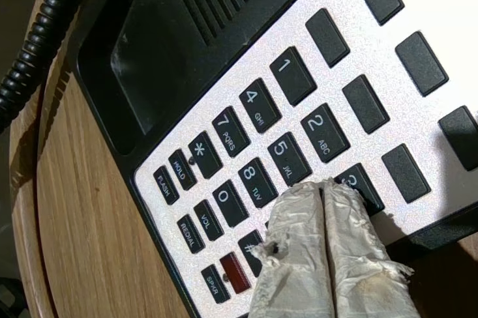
Input: how long the keypad near (321,127) in real life
In mm, please. Roughly is fine.
Output: 14 mm
Input: The keypad near (321,127) is how far from the red key near (228,260)?
1) 61 mm
2) 40 mm
3) 94 mm
Output: 1) 61 mm
